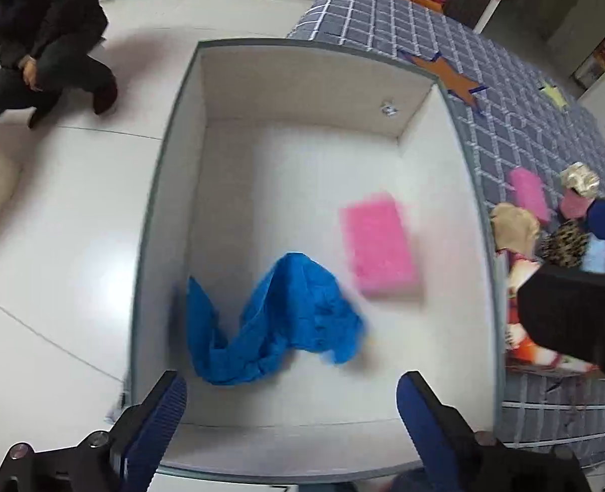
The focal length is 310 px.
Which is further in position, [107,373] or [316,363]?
[107,373]

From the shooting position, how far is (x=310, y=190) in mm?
269

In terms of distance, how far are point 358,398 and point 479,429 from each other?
0.099 metres

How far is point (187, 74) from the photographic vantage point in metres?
0.181

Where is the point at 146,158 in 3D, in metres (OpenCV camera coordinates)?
(-0.501, -0.303, 0.893)

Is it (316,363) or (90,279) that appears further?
(90,279)

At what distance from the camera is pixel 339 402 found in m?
0.212

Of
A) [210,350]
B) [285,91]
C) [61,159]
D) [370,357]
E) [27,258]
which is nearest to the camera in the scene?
[210,350]

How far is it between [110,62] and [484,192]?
1.570 meters

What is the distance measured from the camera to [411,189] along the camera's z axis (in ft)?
0.926

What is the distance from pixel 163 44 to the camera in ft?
3.687

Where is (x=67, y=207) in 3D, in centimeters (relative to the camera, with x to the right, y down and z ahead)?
(-77.2, -16.3, 80.6)

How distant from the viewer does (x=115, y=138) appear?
0.914 meters

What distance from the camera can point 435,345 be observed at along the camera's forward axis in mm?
221

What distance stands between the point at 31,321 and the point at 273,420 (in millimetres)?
945

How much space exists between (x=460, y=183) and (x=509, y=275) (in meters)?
0.085

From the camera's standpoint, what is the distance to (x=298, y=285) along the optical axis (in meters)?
0.211

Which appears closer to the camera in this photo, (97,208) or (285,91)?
(285,91)

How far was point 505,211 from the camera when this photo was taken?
24.8 cm

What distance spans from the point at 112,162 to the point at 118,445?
1.069 meters

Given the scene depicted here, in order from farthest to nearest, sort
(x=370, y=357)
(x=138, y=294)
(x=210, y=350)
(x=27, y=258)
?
(x=27, y=258), (x=370, y=357), (x=210, y=350), (x=138, y=294)

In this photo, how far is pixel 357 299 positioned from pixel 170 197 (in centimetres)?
15.9

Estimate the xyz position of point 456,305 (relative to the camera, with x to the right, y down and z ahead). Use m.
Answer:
(0.111, 0.039, 0.200)
